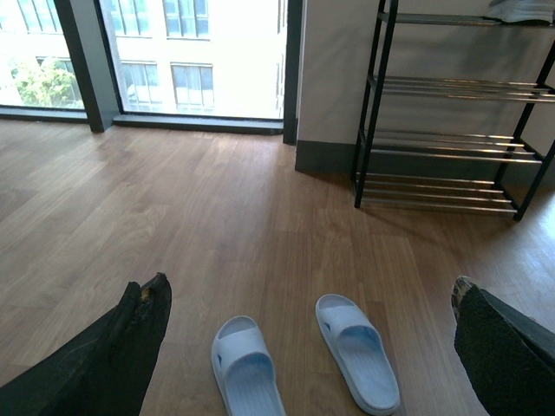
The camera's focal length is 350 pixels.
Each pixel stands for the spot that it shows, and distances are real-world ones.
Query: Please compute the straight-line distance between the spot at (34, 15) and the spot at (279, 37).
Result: 1.08 m
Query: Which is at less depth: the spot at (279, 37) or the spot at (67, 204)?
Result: The spot at (67, 204)
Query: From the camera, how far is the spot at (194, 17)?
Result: 1.44 m
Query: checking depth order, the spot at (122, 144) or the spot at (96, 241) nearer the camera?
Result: The spot at (96, 241)
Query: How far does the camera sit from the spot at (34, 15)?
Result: 1.51 m
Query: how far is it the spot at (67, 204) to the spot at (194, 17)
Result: 0.93 m
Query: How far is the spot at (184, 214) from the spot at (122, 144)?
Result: 0.69 m
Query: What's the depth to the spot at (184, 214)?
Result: 1.02 m
